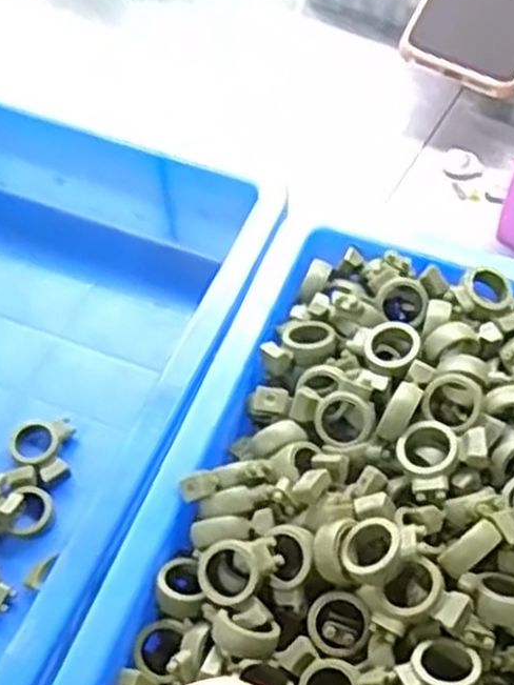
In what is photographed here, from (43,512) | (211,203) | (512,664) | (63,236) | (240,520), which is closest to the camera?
(512,664)

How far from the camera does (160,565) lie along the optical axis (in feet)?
1.165

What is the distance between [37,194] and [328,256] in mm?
213

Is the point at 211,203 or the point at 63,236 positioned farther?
the point at 63,236

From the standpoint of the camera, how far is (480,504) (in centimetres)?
33.1

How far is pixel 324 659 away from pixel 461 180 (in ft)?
1.152

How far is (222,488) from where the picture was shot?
1.187 feet

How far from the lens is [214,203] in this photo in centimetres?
48.9

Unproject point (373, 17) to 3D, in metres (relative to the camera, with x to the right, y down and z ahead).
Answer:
(0.086, -0.233, 0.637)

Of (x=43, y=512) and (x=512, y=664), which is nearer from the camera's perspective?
(x=512, y=664)

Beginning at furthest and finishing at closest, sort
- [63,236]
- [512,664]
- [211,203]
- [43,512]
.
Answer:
[63,236] → [211,203] → [43,512] → [512,664]

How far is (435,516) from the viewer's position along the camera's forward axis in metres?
0.337

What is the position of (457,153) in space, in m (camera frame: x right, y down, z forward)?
(0.133, -0.123, 0.566)

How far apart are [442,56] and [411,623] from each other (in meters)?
0.364

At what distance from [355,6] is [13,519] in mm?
436

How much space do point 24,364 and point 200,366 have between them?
0.138m

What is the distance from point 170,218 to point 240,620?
0.267 meters

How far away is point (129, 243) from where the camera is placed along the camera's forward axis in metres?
0.531

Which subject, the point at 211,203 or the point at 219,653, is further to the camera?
the point at 211,203

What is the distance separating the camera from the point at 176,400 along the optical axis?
0.393m

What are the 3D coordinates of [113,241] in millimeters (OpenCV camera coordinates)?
(-88, -60, 533)

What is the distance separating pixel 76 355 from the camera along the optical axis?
1.619ft

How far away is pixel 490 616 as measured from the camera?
31.4cm
